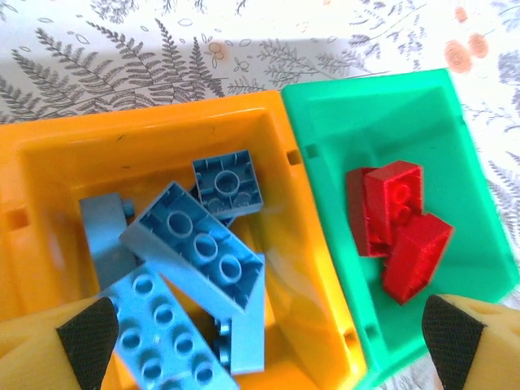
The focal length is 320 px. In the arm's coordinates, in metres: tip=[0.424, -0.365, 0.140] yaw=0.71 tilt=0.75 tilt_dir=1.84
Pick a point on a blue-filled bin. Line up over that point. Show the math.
Blue-filled bin: pixel (146, 122)
Where the gripper would land: (223, 295)
Gap right in the image: about -0.037 m
Gap up in the image: about 0.072 m
Image right, in the arm's axes = (cos(yaw), sin(yaw)) = (cos(0.71), sin(0.71)) = (0.758, 0.652)
Image up, in the arm's axes = (-sin(yaw), cos(yaw)) = (-0.652, 0.758)
Move = gap right * image right + gap up * image up = -0.037 * (0.758, 0.652) + 0.072 * (-0.652, 0.758) = (-0.075, 0.030) m
Goal = tip + move = (0.424, -0.365) + (-0.075, 0.030) = (0.349, -0.335) m
Distance to move = sqrt((-0.075)^2 + 0.030^2) = 0.081 m
Lined up already (within 0.02 m)? 0.081 >= 0.02, so no
